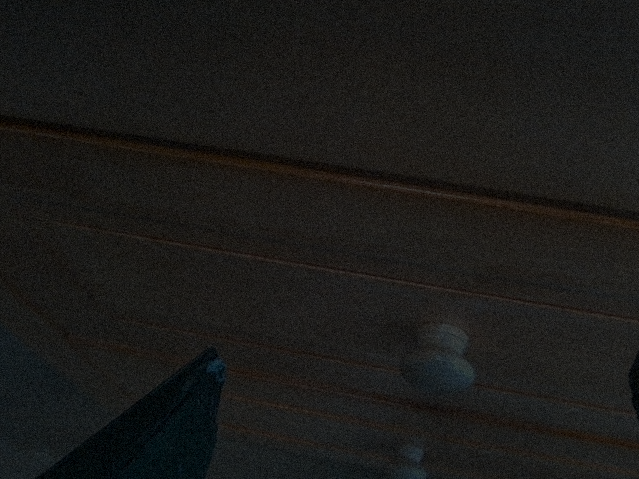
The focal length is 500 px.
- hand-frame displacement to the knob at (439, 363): 1 cm to the right / 4 cm down / 4 cm forward
